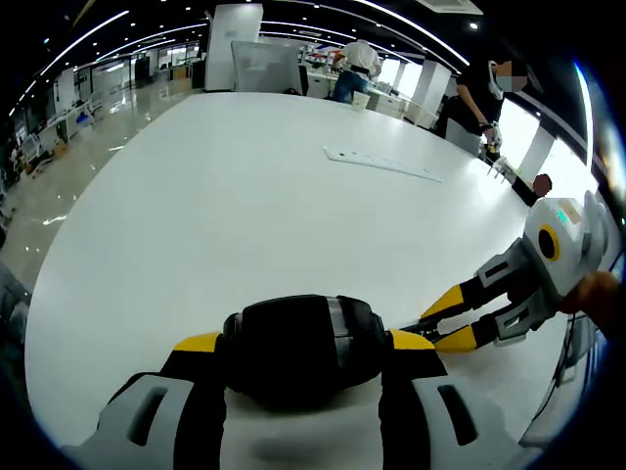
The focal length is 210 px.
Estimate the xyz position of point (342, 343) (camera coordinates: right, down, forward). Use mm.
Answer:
(14, 43, 78)

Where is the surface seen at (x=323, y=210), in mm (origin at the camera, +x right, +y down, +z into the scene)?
(16, -36, 245)

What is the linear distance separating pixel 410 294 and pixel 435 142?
88.9 centimetres

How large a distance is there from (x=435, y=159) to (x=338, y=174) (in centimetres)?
45.3

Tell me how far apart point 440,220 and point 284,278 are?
276 mm

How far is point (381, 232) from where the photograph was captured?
241 mm

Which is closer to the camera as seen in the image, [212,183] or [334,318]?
[334,318]

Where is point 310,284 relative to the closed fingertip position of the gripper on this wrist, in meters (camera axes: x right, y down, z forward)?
(-0.003, -0.020, 0.061)

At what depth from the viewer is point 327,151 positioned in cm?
36.1

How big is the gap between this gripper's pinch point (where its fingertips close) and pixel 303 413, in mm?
62

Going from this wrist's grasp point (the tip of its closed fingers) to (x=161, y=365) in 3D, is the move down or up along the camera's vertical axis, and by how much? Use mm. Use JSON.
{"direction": "down", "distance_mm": 33}

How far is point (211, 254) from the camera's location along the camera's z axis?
17.4 cm

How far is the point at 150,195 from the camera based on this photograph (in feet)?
0.672

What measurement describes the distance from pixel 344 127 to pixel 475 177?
0.565 metres

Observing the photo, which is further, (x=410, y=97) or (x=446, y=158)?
(x=410, y=97)

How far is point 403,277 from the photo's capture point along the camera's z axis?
20.1cm

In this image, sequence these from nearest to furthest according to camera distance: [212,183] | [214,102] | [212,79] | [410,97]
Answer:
[212,183], [214,102], [212,79], [410,97]

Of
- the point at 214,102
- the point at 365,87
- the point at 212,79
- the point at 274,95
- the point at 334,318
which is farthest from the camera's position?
the point at 212,79

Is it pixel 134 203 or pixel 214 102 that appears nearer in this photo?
pixel 134 203

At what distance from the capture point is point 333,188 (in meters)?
0.280

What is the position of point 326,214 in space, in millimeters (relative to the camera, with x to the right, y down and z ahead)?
(19, -29, 239)

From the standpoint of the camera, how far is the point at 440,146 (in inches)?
28.70

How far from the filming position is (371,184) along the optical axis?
12.26 inches

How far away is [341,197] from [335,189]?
1.8cm

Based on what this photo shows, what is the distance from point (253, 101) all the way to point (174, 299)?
674 mm

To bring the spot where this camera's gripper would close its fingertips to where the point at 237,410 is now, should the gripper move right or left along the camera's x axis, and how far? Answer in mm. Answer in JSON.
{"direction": "left", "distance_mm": 52}

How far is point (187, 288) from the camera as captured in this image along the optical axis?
0.148 meters
